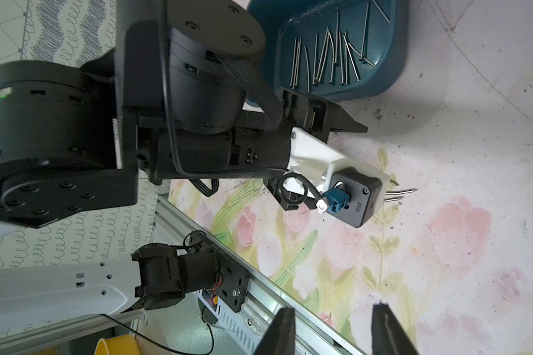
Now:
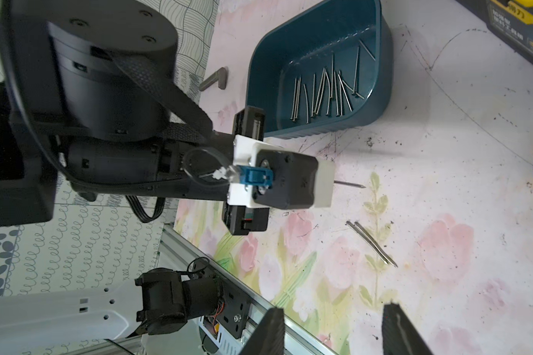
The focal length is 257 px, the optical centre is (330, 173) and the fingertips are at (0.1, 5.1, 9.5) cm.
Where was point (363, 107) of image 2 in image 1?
[373, 75]
